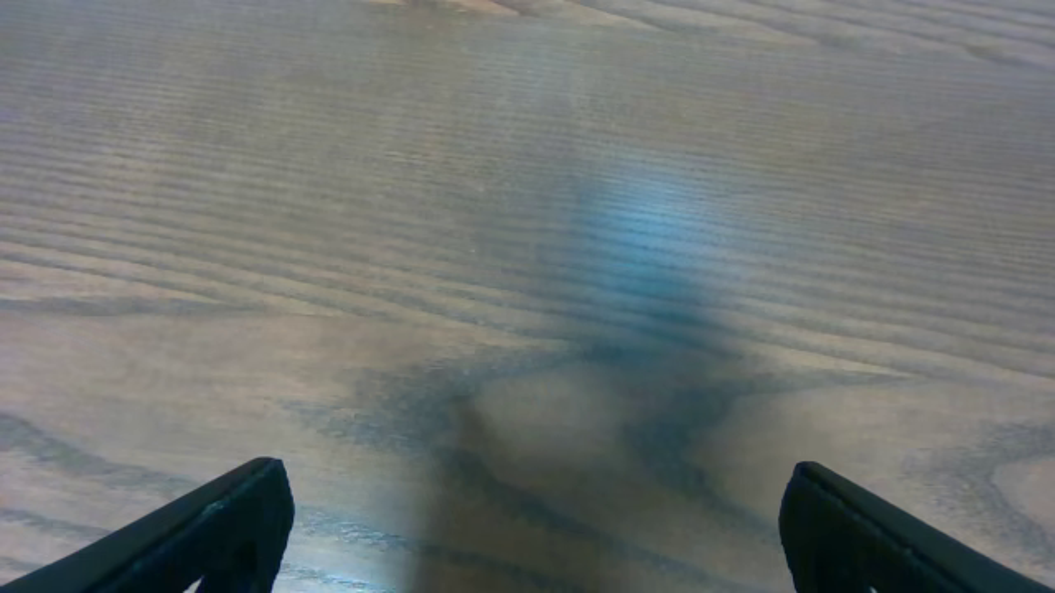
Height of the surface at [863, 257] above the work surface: 0.0 cm
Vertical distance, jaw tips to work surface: 9.2 cm
